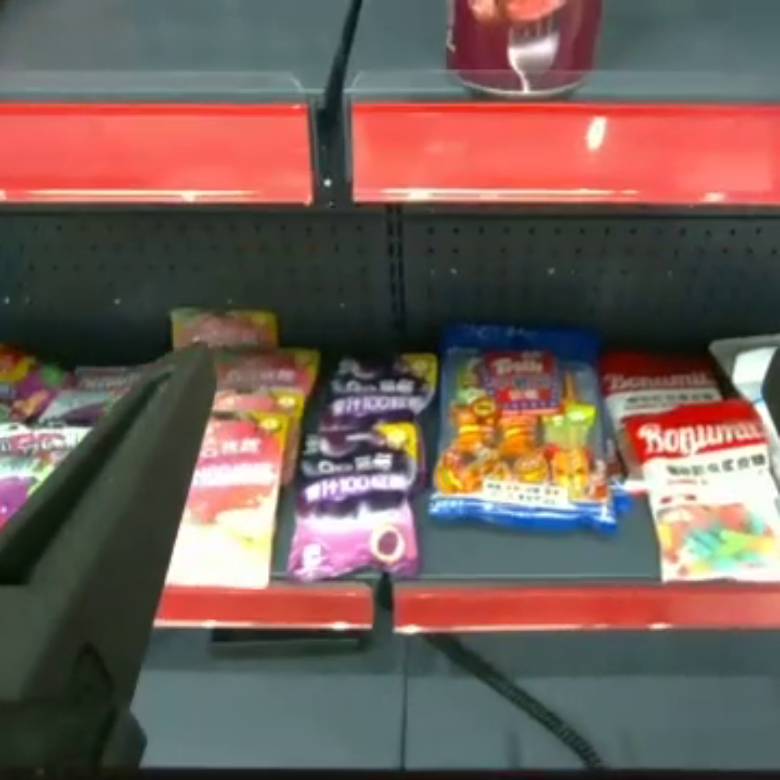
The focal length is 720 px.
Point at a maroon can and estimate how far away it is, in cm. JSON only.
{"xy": [521, 42], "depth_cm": 27.8}
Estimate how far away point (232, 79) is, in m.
0.304
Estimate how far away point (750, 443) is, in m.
0.639
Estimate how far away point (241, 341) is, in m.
0.772
